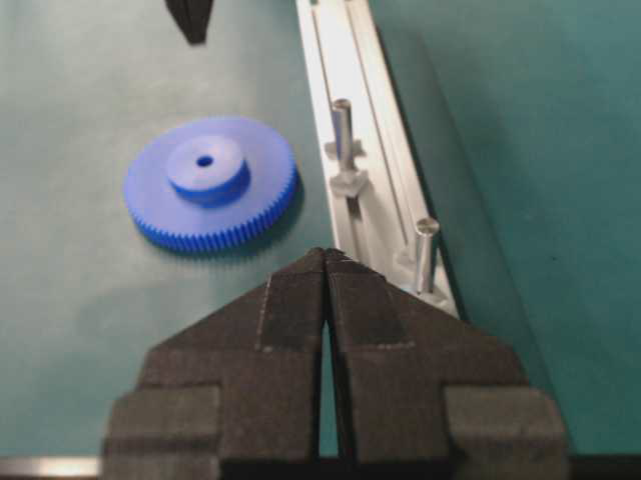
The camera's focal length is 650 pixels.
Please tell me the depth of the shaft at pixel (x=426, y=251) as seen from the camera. About 33.6cm
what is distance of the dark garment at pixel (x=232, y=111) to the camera I can't find the dark garment in this picture.
